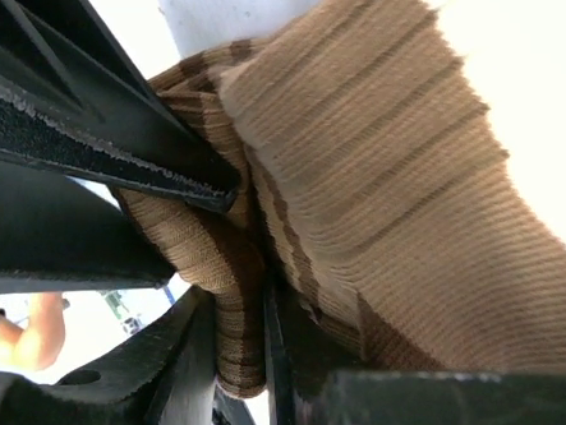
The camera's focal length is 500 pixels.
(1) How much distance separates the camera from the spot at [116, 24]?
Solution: approximately 0.173m
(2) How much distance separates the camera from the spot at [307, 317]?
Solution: approximately 0.106m
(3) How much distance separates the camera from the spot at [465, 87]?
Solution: approximately 0.063m
